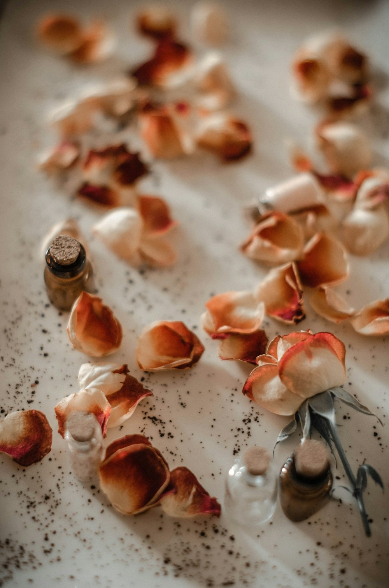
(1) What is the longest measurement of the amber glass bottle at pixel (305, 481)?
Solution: approx. 0.03 m
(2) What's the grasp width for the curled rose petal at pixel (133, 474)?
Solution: approx. 0.03 m
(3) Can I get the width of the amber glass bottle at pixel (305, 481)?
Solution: approx. 0.02 m
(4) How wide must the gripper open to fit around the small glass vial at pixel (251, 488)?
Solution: approx. 0.02 m
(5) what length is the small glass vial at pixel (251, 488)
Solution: approx. 0.03 m
